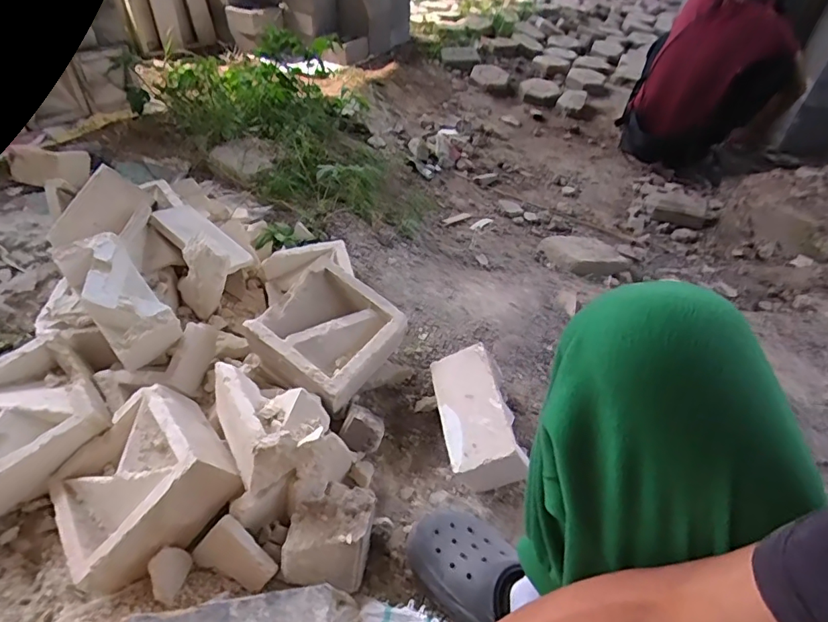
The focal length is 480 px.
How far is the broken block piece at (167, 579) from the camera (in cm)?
62.4
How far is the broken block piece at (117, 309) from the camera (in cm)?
79.1
